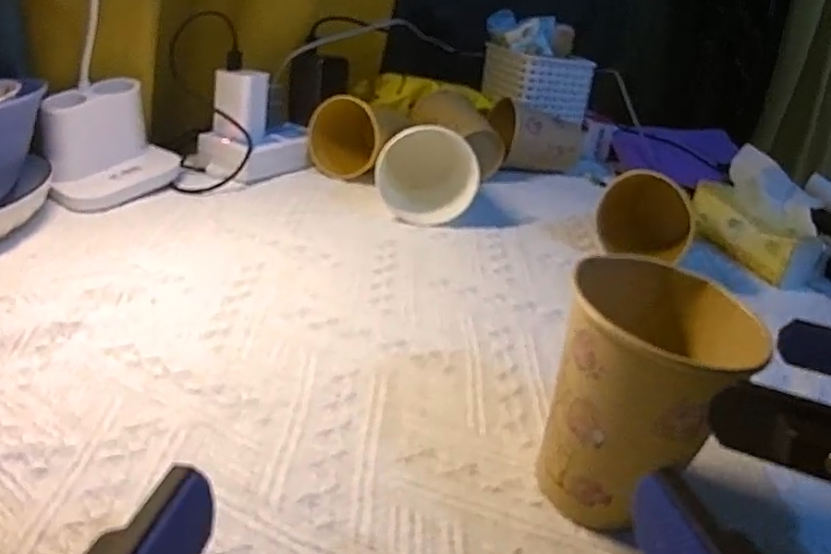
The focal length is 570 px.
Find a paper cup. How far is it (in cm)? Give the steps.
Position in the image: (424, 168)
Edge pixels: (375, 175), (480, 175)
Apparent size = 480 - 375 = 105 px
Real size ~ 7.4 cm
Depth = focal length * real size / apparent size = 570 * 7.4 / 105 = 40.2 cm
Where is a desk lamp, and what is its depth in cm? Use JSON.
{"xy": [91, 127], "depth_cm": 36.0}
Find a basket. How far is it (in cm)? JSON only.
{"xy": [553, 85], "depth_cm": 55.5}
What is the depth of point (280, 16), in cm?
44.5
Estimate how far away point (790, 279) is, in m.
0.397
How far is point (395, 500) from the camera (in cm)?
19.3
